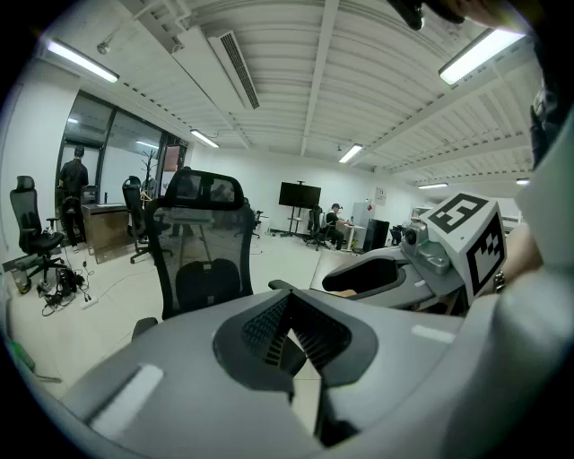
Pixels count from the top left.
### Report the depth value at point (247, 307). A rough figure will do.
7 centimeters

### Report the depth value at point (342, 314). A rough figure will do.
6 centimeters

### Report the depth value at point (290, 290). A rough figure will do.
10 centimeters

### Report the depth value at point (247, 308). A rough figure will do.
7 centimeters

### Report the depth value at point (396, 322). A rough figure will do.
4 centimeters

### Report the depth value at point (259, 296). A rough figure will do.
9 centimeters

